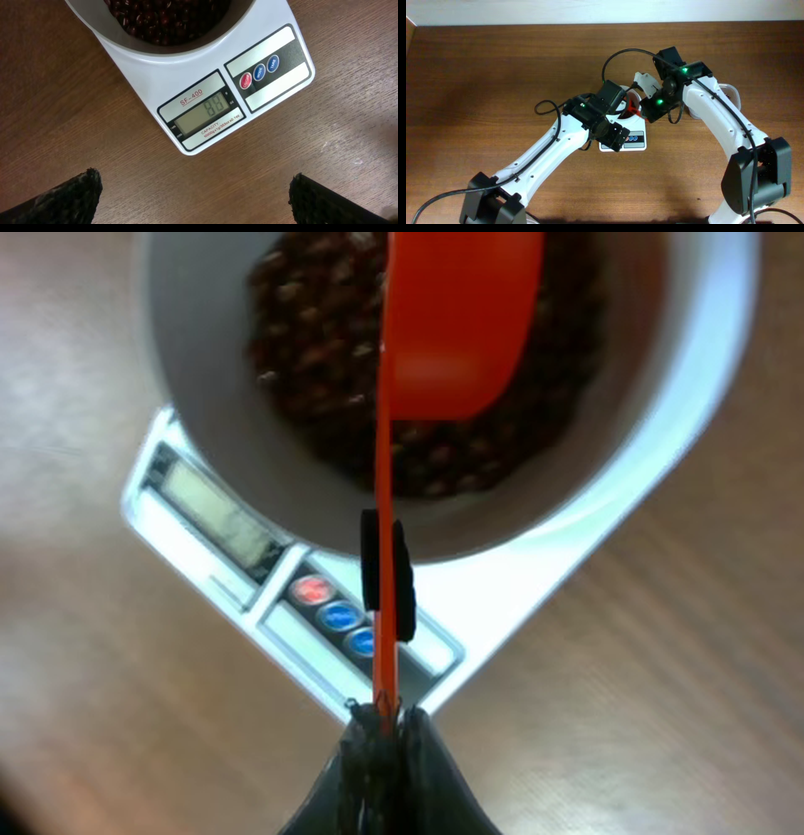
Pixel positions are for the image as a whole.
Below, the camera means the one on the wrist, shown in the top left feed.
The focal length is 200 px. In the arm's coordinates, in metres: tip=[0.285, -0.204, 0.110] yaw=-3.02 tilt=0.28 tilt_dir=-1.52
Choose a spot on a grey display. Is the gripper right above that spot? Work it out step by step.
Grey display: at (209, 115)
Going straight down, the gripper lands at: (196, 128)
Gap right in the image ≈ 0.013 m
Gap up in the image ≈ 0.014 m
Image right, in the arm's axes = (cos(yaw), sin(yaw)) = (cos(-3.02), sin(-3.02)) = (-0.993, -0.121)
Image up, in the arm's axes = (-sin(yaw), cos(yaw)) = (0.121, -0.993)
Move = gap right · image right + gap up · image up = 0.013 · (-0.993, -0.121) + 0.014 · (0.121, -0.993) = (-0.011, -0.015) m
New position = tip + move = (0.285, -0.204) + (-0.011, -0.015) = (0.274, -0.219) m
Length of the move = √((-0.011)² + (-0.015)²) = 0.019 m
Lined up (within 0.02 m)? 0.019 < 0.02, so yes
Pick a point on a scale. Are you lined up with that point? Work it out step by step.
Scale: at (273, 93)
Going straight down, the gripper lands at: (196, 128)
Gap right in the image ≈ 0.075 m
Gap up in the image ≈ 0.035 m
Image right, in the arm's axes = (cos(yaw), sin(yaw)) = (cos(-3.02), sin(-3.02)) = (-0.993, -0.121)
Image up, in the arm's axes = (-sin(yaw), cos(yaw)) = (0.121, -0.993)
Move = gap right · image right + gap up · image up = 0.075 · (-0.993, -0.121) + 0.035 · (0.121, -0.993) = (-0.070, -0.044) m
New position = tip + move = (0.285, -0.204) + (-0.070, -0.044) = (0.215, -0.248) m
Length of the move = √((-0.070)² + (-0.044)²) = 0.083 m
Lined up (within 0.02 m)? 0.083 ≥ 0.02, so no
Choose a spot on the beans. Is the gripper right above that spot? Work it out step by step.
Beans: at (161, 18)
Going straight down, the gripper lands at: (196, 128)
Gap right in the image ≈ -0.026 m
Gap up in the image ≈ 0.092 m
Image right, in the arm's axes = (cos(yaw), sin(yaw)) = (cos(-3.02), sin(-3.02)) = (-0.993, -0.121)
Image up, in the arm's axes = (-sin(yaw), cos(yaw)) = (0.121, -0.993)
Move = gap right · image right + gap up · image up = -0.026 · (-0.993, -0.121) + 0.092 · (0.121, -0.993) = (0.037, -0.088) m
New position = tip + move = (0.285, -0.204) + (0.037, -0.088) = (0.322, -0.292) m
Length of the move = √(0.037² + (-0.088)²) = 0.095 m
Lined up (within 0.02 m)? 0.095 ≥ 0.02, so no
